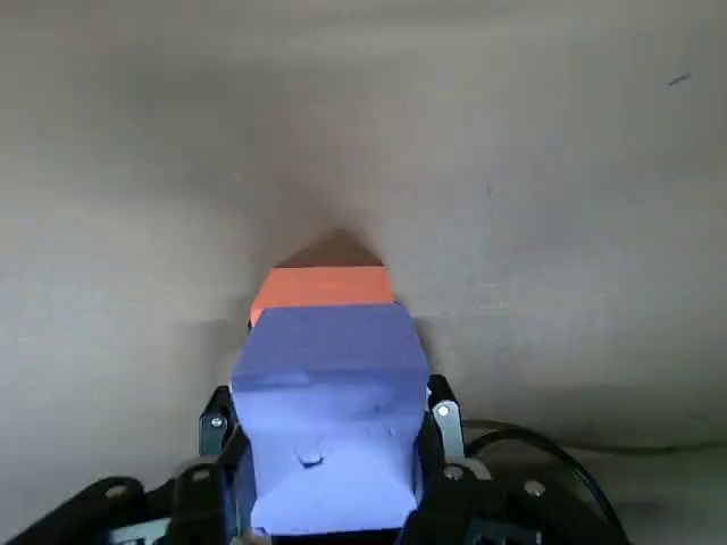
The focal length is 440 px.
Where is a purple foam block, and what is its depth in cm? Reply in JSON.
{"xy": [329, 379], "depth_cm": 13.0}
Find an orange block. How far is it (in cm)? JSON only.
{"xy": [311, 286], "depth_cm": 21.9}
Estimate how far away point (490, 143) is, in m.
0.222
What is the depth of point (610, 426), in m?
0.279
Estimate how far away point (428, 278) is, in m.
0.245
